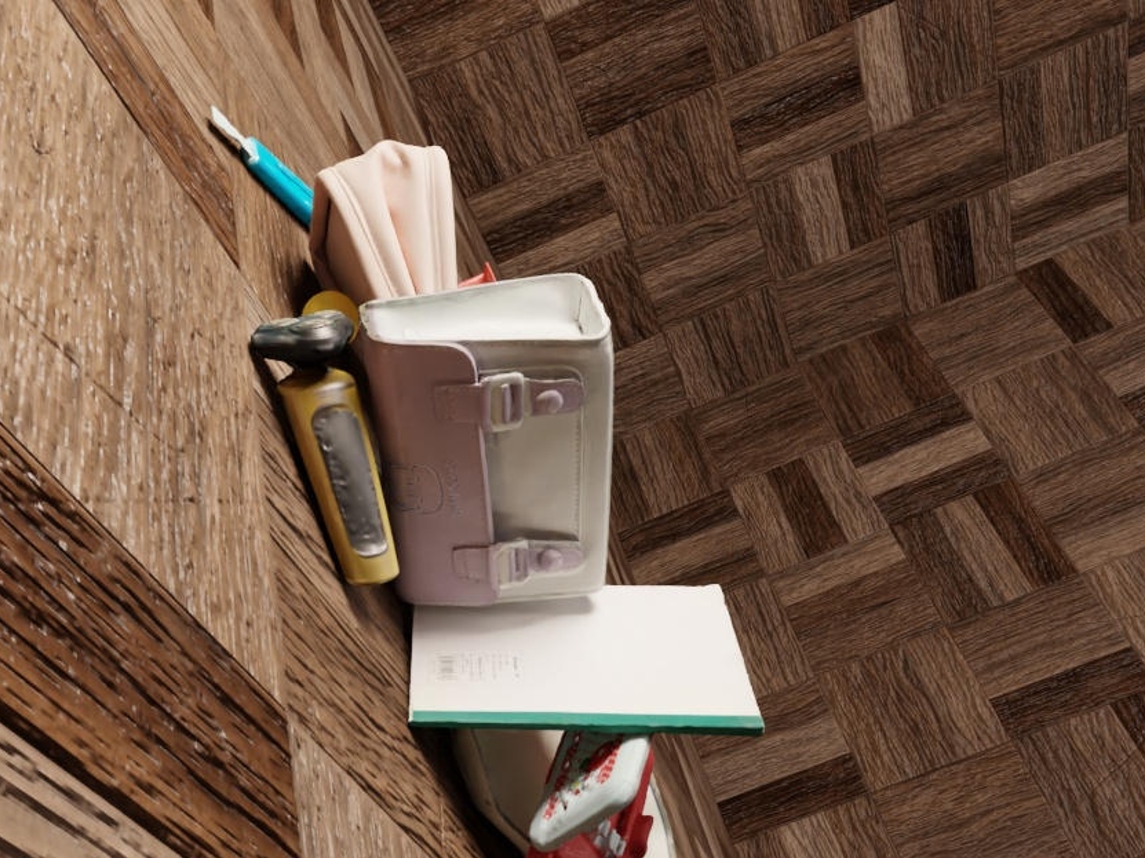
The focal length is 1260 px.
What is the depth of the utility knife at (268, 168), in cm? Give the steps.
Edges: (210, 110), (312, 213)
Real size parallel to the image plane ≈ 10.9 cm
Apparent size = √((312 − 210)² + (213 − 110)²) = 145 px
Depth = focal length × real size / apparent size = 1260 × 10.9 / 145 = 94.7 cm
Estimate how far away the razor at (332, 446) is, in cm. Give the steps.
Edges: (304, 313), (353, 584)
Real size parallel to the image plane ≈ 15.9 cm
Apparent size = √((353 − 304)² + (584 − 313)²) = 275 px
Depth = focal length × real size / apparent size = 1260 × 15.9 / 275 = 72.9 cm
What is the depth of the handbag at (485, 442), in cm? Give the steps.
Edges: (488, 282), (488, 605)
Real size parallel to the image plane ≈ 20.0 cm
Apparent size = 605 − 282 = 323 px
Depth = focal length × real size / apparent size = 1260 × 20.0 / 323 = 78.0 cm
